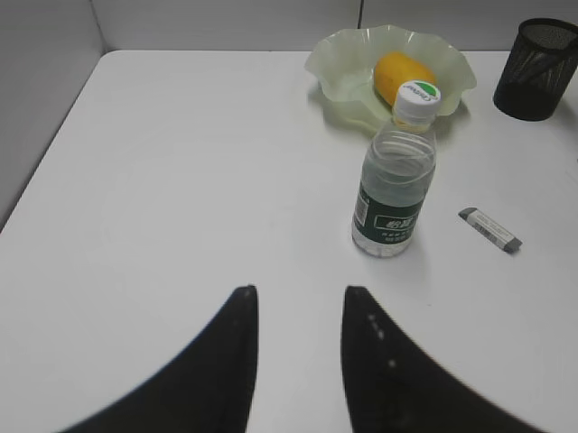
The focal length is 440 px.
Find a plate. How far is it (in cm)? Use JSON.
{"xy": [339, 62], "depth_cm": 61.0}
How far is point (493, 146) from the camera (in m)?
0.53
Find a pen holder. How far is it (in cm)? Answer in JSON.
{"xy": [536, 70], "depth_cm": 52.3}
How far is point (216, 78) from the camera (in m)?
0.63
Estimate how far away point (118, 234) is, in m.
0.43
